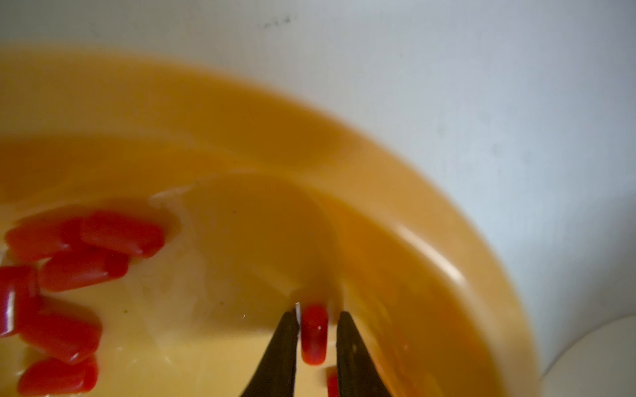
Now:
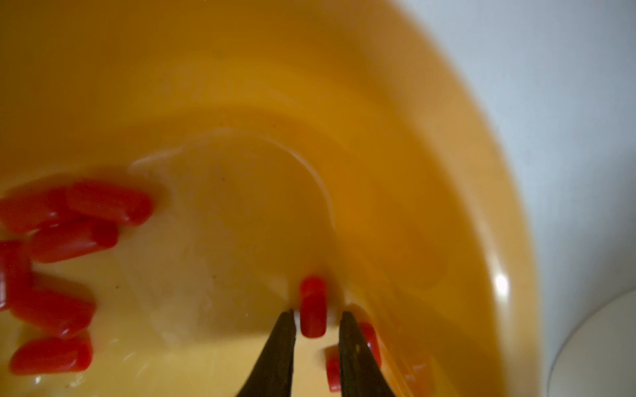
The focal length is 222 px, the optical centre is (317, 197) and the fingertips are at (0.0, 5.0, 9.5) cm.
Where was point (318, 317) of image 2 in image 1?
[321, 343]
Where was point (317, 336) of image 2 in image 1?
[317, 361]
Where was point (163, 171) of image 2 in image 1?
[177, 204]
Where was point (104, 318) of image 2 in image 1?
[111, 340]
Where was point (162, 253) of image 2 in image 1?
[171, 281]
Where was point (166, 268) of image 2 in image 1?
[174, 295]
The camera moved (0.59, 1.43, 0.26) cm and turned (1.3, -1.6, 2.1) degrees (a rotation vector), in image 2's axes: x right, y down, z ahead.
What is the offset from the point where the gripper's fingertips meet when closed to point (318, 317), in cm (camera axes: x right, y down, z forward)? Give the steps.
In image 1: (321, 343)
Lens distortion: small
With the camera's turn undone = (321, 343) rotated by (-1.3, 1.6, -2.1) degrees = (333, 350)
Parallax in y = 350 - 317 = 33 px
Pixels from centre = 350 - 197 = 153 px
Depth = (focal length * move down - pixels from centre * move ahead) / parallax = (222 * 1.43 - 153 * 0.26) / 33 = (317.46 - 39.78) / 33 = 277.68 / 33 = 8.4 cm
Right of the camera ≈ 0.0 cm
Down from the camera ≈ 4.2 cm
From the fingertips = (right, down, depth) - fingertips = (0.0, 4.2, 8.4) - (0.0, 5.0, 9.5) = (0.0, -0.8, -1.1) cm
Between the fingers? maybe
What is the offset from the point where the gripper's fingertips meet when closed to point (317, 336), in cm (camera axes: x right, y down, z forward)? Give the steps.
In image 1: (317, 361)
Lens distortion: small
With the camera's turn undone = (317, 361) rotated by (-1.3, 1.6, -2.1) degrees = (329, 369)
Parallax in y = 369 - 336 = 33 px
Pixels from centre = 369 - 197 = 172 px
Depth = (focal length * move down - pixels from centre * move ahead) / parallax = (222 * 1.43 - 172 * 0.26) / 33 = (317.46 - 44.72) / 33 = 272.74 / 33 = 8.3 cm
Right of the camera ≈ 0.0 cm
Down from the camera ≈ 4.8 cm
From the fingertips = (right, down, depth) - fingertips = (0.0, 4.8, 8.3) - (0.0, 5.0, 9.5) = (0.0, -0.2, -1.2) cm
Between the fingers? yes
